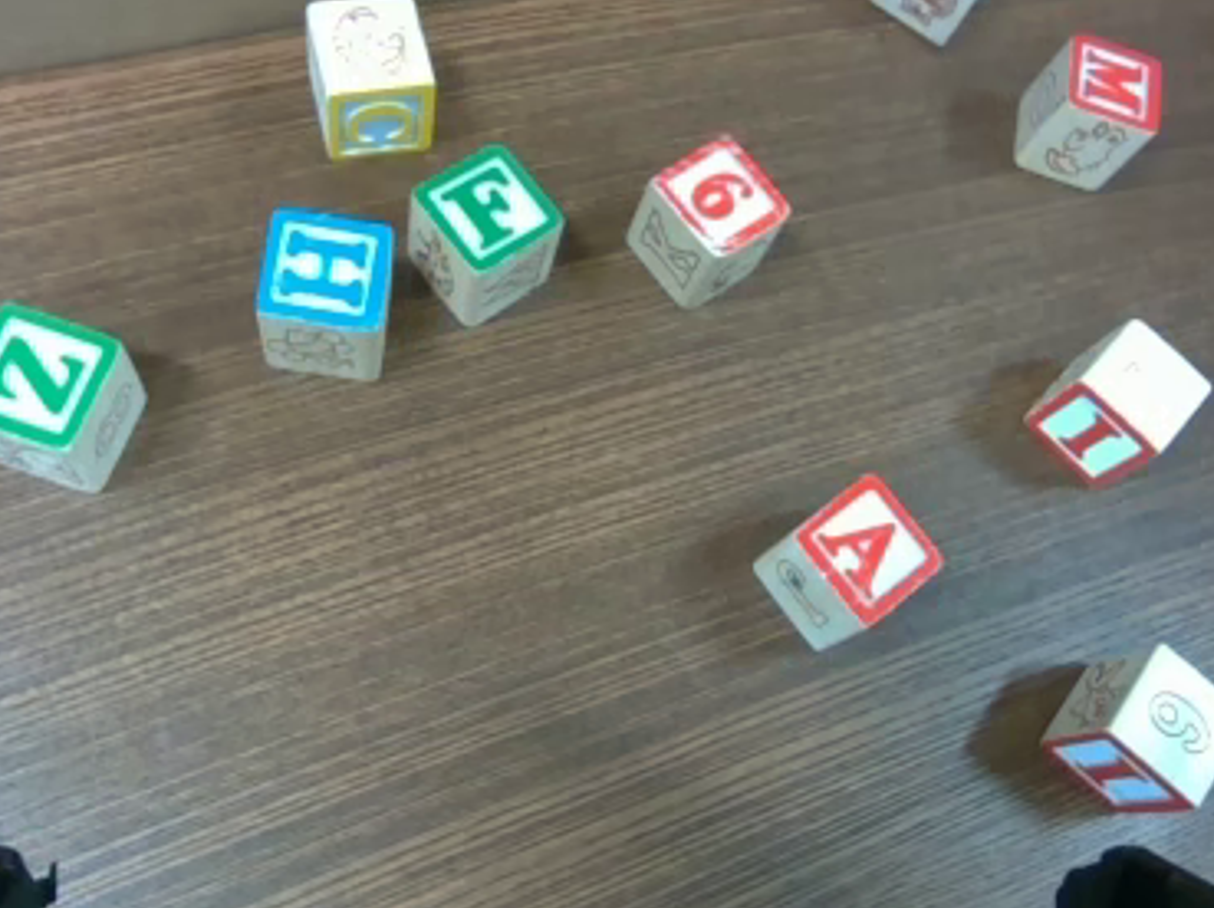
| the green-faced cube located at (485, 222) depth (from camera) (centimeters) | 27.6 |
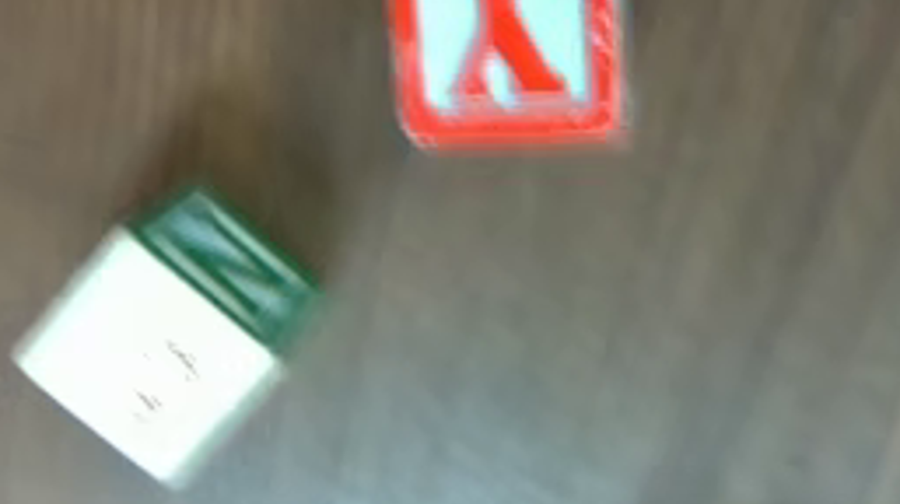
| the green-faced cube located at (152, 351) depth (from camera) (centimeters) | 17.1 |
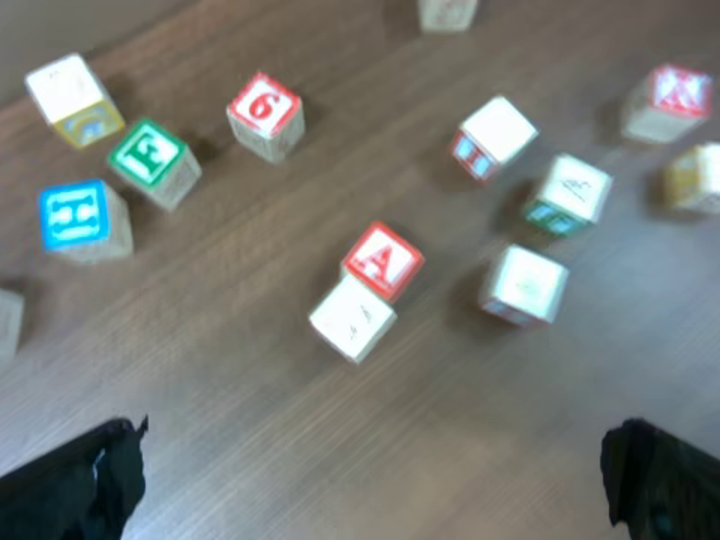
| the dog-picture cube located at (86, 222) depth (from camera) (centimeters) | 23.4 |
